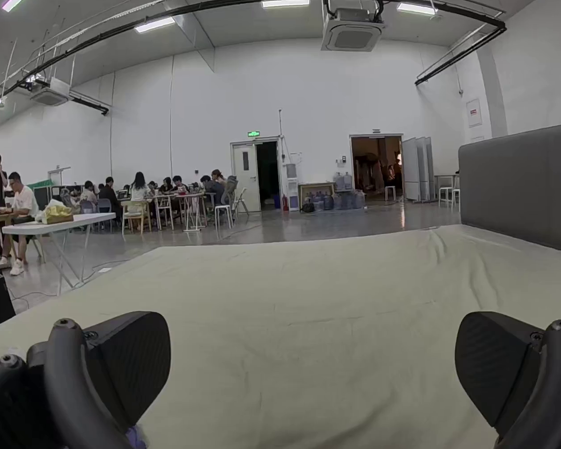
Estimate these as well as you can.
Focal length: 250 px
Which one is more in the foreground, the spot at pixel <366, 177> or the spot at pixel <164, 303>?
the spot at pixel <164, 303>

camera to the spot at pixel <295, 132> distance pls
6.91 m

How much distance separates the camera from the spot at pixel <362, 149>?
7.41 m

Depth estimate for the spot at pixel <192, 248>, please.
1.48 m

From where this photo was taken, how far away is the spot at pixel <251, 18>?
5.20 m

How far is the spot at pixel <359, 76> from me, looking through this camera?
6.49 m

